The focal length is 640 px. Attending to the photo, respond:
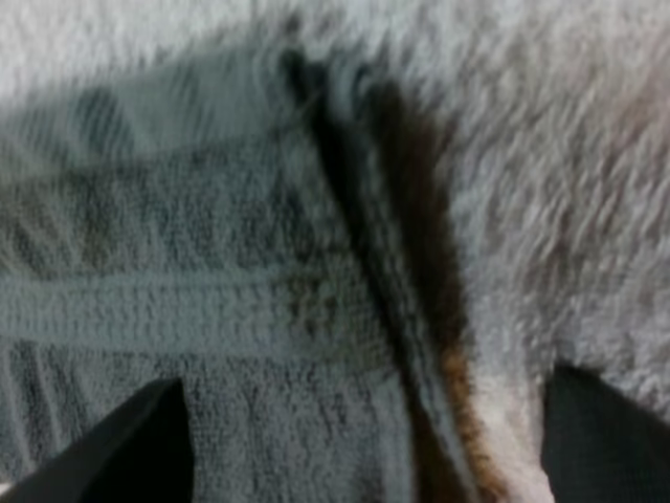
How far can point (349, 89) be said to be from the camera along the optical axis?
0.132 meters

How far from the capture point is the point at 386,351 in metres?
0.151

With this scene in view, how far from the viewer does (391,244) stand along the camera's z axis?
0.141 m

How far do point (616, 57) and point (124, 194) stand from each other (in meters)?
0.130

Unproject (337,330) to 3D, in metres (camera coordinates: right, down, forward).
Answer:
(-0.001, 0.017, 0.155)

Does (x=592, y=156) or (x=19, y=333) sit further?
(x=19, y=333)

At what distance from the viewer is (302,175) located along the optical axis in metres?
0.143

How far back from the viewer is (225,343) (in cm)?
17.2

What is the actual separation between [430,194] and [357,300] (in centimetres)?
3.2

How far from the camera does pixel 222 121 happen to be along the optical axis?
149 millimetres

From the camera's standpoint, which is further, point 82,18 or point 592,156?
point 82,18

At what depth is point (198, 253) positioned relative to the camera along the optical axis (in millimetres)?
170

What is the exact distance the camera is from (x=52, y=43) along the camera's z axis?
165 mm

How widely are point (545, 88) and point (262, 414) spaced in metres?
0.117

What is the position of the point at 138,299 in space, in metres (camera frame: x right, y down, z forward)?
(-0.060, 0.011, 0.188)

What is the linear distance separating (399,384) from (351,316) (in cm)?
2.0

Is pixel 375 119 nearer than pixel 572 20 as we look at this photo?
No

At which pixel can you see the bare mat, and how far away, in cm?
[586,157], 10.1 cm

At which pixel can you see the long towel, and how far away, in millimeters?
[157, 293], 183 millimeters
